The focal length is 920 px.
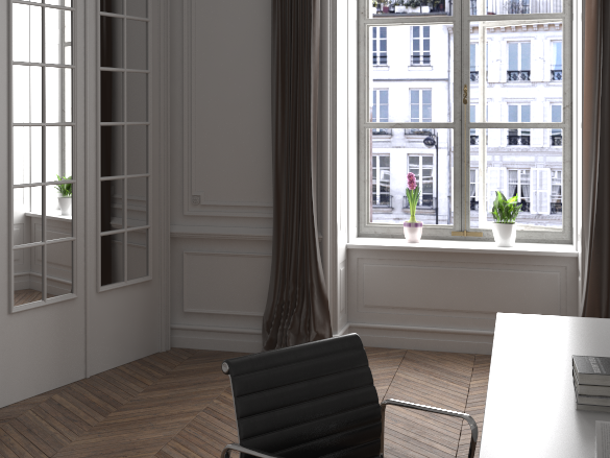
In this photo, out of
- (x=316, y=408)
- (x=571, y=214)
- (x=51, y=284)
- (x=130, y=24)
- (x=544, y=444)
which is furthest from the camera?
(x=571, y=214)

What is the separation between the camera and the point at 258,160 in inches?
237

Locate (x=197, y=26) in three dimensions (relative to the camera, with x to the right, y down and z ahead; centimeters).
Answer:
(-71, -135, 602)

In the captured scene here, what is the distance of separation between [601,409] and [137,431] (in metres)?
2.66

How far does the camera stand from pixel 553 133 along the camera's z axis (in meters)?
8.98

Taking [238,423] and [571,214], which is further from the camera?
[571,214]

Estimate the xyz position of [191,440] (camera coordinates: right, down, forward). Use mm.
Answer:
(-546, 1001, 4522)

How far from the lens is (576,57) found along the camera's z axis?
5841mm

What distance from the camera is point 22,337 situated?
5.06 meters

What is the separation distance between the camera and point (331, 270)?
5.98m

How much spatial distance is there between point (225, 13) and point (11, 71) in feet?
5.45

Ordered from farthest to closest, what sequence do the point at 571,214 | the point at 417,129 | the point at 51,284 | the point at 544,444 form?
the point at 417,129
the point at 571,214
the point at 51,284
the point at 544,444

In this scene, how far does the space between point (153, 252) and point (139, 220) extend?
268 millimetres

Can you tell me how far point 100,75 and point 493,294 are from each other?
2878mm

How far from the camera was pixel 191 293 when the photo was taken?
6.23 meters

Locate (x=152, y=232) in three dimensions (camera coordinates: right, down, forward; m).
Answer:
(-0.99, 0.02, 6.00)

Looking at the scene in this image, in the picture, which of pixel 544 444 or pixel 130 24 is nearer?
pixel 544 444

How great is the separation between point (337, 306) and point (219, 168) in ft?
3.87

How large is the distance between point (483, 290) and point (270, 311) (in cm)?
140

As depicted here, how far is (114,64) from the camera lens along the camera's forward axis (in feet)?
18.2

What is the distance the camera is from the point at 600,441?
84.8 inches

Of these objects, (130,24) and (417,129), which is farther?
(417,129)

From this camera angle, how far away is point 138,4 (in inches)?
225
